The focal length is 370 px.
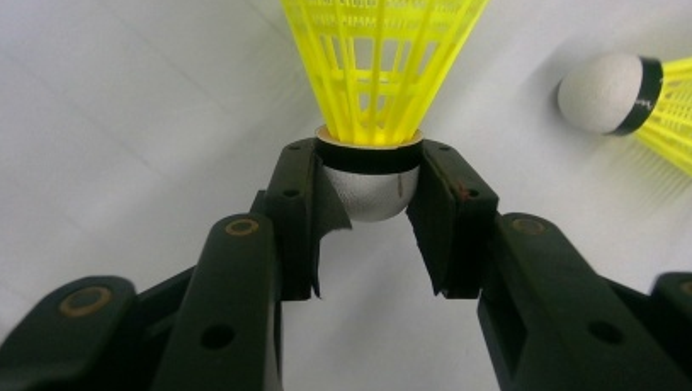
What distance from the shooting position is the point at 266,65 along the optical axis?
12.2 cm

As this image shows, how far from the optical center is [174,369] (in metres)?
0.05

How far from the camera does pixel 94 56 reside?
113 millimetres

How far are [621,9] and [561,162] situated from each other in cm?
6.2

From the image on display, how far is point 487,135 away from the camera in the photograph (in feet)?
0.45

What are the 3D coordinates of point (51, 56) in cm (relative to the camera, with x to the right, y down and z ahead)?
(-8.9, -4.2, 11.1)

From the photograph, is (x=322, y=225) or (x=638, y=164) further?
(x=638, y=164)

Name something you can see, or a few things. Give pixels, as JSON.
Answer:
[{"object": "yellow shuttlecock", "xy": [381, 58]}]

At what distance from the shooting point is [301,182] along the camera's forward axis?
0.271 feet

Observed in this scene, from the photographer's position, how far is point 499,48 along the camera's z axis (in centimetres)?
13.4

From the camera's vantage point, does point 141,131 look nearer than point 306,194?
No

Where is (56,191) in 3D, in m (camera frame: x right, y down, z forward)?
(-0.092, -0.001, 0.117)

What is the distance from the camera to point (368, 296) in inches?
5.51

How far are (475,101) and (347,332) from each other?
99mm

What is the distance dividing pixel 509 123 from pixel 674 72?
0.164 ft

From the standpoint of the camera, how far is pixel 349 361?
0.468 feet

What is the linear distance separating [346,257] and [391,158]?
0.195ft

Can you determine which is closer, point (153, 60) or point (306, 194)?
point (306, 194)
